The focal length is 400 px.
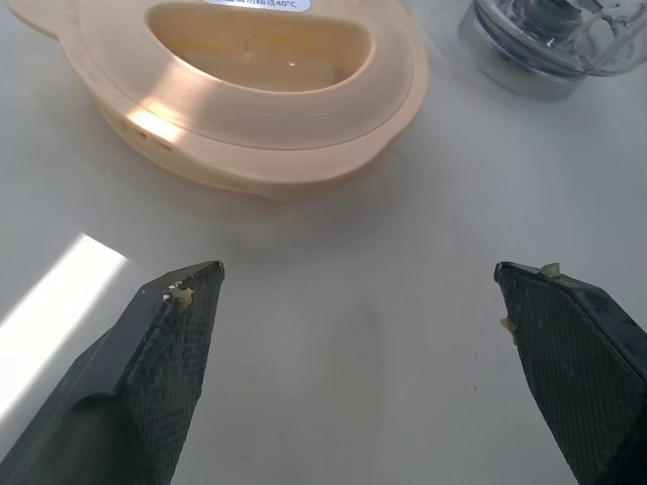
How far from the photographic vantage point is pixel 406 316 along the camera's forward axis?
12.9 cm

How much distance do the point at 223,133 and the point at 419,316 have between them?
0.084 metres

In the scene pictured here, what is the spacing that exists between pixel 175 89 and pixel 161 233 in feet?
0.141

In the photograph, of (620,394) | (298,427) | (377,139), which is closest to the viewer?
(620,394)

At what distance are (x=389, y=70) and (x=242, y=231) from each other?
3.24 inches

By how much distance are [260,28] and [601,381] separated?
145mm

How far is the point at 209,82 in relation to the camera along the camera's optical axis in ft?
0.394

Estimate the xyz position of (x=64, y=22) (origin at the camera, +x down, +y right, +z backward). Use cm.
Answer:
(-6.9, -7.9, -12.2)

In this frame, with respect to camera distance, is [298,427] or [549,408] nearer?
[549,408]

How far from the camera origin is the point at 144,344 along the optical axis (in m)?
0.061

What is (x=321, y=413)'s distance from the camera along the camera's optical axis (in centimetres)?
10.8

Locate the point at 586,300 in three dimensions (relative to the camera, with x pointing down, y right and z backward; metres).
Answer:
(0.010, 0.049, -0.071)

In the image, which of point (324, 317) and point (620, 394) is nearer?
point (620, 394)

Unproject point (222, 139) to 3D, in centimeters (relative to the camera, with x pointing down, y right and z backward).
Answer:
(-3.0, -2.8, -11.5)

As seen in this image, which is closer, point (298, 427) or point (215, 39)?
point (298, 427)

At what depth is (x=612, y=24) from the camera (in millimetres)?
172

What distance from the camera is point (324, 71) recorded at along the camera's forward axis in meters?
0.158

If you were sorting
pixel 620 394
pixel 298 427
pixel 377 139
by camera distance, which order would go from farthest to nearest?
pixel 377 139 → pixel 298 427 → pixel 620 394

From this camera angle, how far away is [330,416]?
10.9cm

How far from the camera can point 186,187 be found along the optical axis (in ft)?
0.424

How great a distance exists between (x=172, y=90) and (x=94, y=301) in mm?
64

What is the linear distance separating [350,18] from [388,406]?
0.138 meters

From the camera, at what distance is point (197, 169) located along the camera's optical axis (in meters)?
0.117
